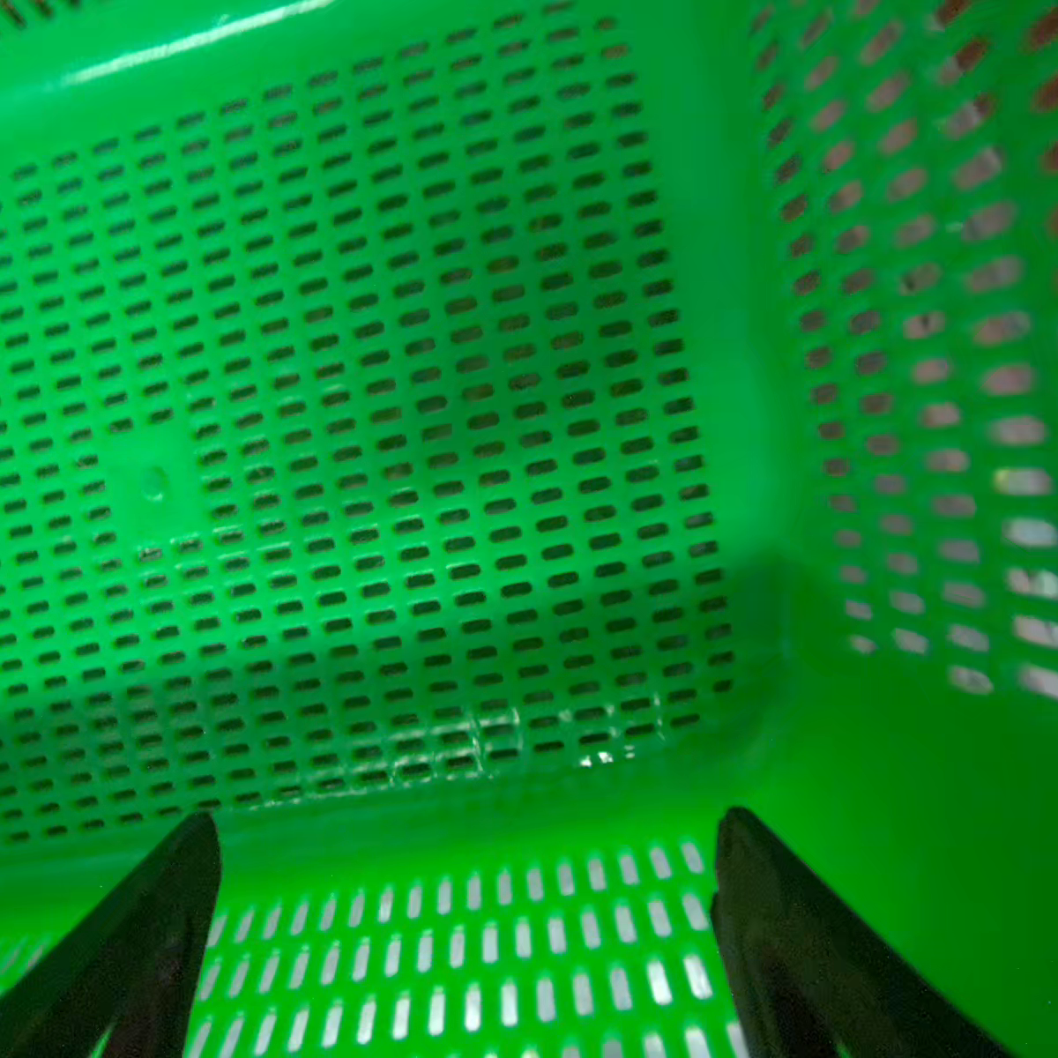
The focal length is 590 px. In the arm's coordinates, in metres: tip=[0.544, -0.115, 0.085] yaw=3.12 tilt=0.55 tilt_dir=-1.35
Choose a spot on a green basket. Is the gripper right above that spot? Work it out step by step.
Green basket: at (168, 367)
Where the gripper would land: (493, 706)
Error right in the image ≈ -0.100 m
Error up in the image ≈ 0.100 m
Image right, in the arm's axes = (cos(yaw), sin(yaw)) = (cos(3.12), sin(3.12)) = (-1.000, 0.022)
Image up, in the arm's axes = (-sin(yaw), cos(yaw)) = (-0.022, -1.000)
Move = error right · image right + error up · image up = -0.100 · (-1.000, 0.022) + 0.100 · (-0.022, -1.000) = (0.098, -0.102) m
New position = tip + move = (0.544, -0.115) + (0.098, -0.102) = (0.642, -0.217) m
Length of the move = √(0.098² + (-0.102)²) = 0.141 m
Lined up (within 0.02 m)? 0.141 ≥ 0.02, so no
